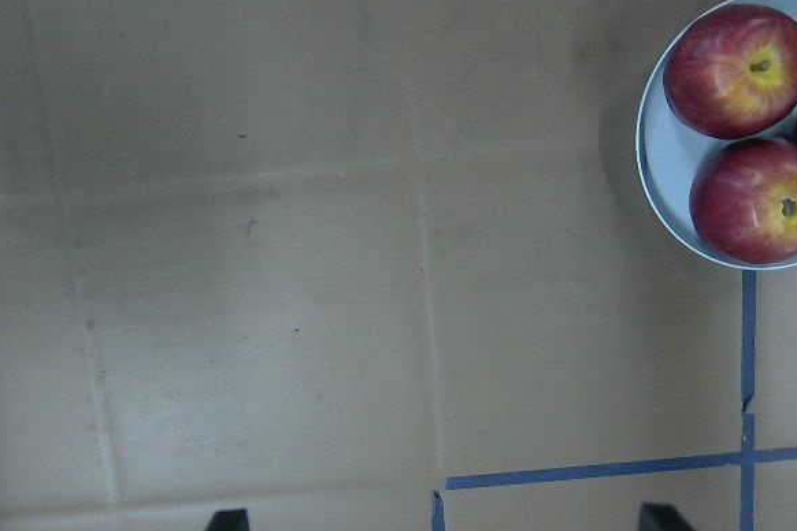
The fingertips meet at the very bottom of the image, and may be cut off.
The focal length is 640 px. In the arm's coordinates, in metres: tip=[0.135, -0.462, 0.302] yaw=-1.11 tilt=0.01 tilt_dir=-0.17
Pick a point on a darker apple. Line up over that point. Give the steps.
Darker apple: at (738, 66)
Going straight down, the gripper lands at: (410, 336)
Offset right in the image ≈ 0.190 m
Offset up in the image ≈ 0.165 m
Image right, in the arm's axes = (cos(yaw), sin(yaw)) = (cos(-1.11), sin(-1.11)) = (0.445, -0.896)
Image up, in the arm's axes = (-sin(yaw), cos(yaw)) = (0.896, 0.445)
Move = offset right × image right + offset up × image up = 0.190 × (0.445, -0.896) + 0.165 × (0.896, 0.445) = (0.232, -0.097) m
Target = tip + move = (0.135, -0.462) + (0.232, -0.097) = (0.367, -0.559) m
Length of the move = √(0.232² + (-0.097)²) = 0.251 m
Lined up already (within 0.02 m)? 0.251 ≥ 0.02, so no
